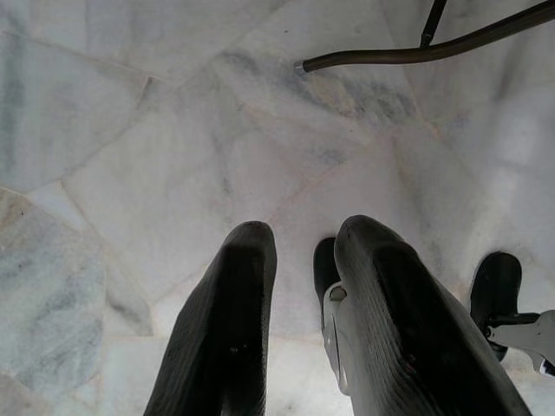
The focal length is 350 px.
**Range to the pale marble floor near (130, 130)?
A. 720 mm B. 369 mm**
A. 720 mm

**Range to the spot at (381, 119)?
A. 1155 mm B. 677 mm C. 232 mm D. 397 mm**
B. 677 mm

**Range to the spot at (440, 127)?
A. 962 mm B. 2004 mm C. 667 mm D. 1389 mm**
C. 667 mm

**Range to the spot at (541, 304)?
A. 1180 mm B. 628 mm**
B. 628 mm

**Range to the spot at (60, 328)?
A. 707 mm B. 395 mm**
A. 707 mm

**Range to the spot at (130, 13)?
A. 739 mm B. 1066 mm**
A. 739 mm

